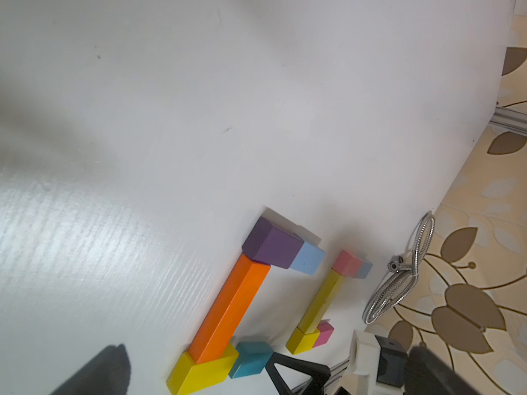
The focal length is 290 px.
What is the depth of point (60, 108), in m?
0.109
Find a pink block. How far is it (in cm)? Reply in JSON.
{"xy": [326, 332], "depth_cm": 44.9}
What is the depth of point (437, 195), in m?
0.658
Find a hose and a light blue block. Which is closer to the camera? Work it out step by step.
Hose: at (394, 288), depth ≈ 63.5 cm
Light blue block: at (255, 352), depth ≈ 30.2 cm
Compare the depths: 30.2 < 63.5
Closer to the camera: light blue block
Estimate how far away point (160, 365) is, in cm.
21.9
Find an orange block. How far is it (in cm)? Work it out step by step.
Position in the image: (249, 271)
Endpoints: (199, 363), (255, 261)
Span in pixels = √((255 - 199)² + (363 - 261)²) = 116 px
True span ≈ 9.0 cm
Depth = focal length · true span / span in pixels = 290 · 9.0 / 116 = 22.5 cm
